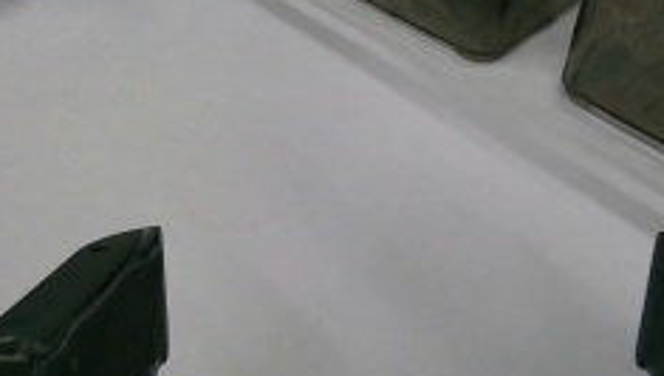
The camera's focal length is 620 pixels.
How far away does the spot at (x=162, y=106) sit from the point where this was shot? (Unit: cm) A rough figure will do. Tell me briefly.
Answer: About 22 cm from the camera.
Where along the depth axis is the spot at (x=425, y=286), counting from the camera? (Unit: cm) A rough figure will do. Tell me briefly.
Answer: The camera is 16 cm from the spot at (x=425, y=286).
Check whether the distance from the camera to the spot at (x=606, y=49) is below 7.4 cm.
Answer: no
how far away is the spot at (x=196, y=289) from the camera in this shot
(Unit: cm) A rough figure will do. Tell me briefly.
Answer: I'd estimate 16 cm.
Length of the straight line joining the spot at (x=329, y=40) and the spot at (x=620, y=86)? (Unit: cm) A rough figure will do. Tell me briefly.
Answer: ~11 cm
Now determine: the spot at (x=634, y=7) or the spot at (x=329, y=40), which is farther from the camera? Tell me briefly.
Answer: Probably the spot at (x=329, y=40).
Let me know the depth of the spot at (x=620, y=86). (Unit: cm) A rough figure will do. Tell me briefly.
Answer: Close to 18 cm.
